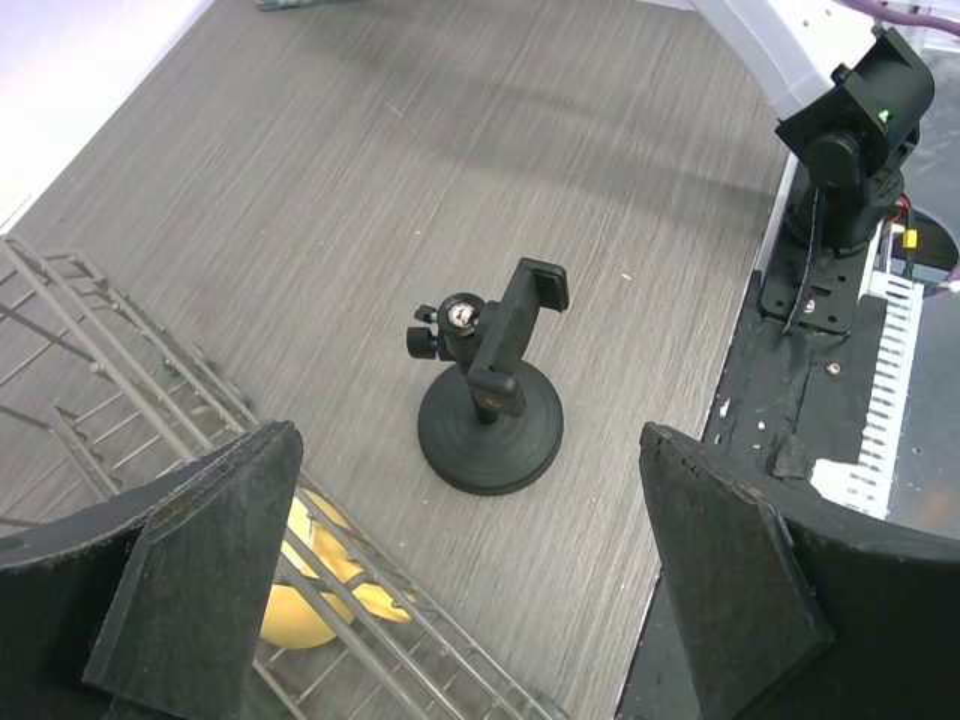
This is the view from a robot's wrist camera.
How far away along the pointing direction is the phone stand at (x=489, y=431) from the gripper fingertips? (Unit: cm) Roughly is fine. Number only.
16

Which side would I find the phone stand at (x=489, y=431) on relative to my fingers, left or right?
right

